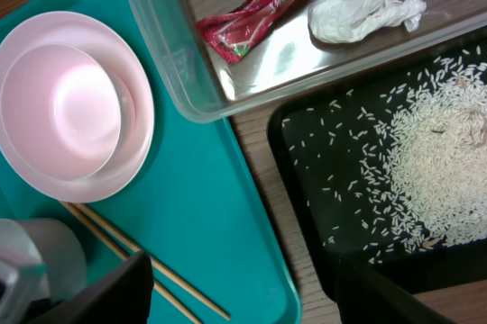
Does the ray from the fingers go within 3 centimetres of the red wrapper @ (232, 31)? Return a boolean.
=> False
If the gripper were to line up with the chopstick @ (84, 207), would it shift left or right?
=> Left.
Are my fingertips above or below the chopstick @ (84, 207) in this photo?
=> Below.
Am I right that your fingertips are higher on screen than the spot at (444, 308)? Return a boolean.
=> True.
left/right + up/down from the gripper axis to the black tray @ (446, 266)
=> Right: 17.9 centimetres and down: 12.0 centimetres.
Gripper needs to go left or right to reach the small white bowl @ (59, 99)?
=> Left.
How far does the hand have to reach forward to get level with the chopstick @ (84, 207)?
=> Approx. 19.7 centimetres.
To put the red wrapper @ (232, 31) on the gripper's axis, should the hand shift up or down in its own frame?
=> Up.
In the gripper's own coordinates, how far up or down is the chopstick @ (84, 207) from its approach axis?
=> Down: 10.9 centimetres.
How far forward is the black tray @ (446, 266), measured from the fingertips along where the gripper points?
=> Approx. 12.3 centimetres.
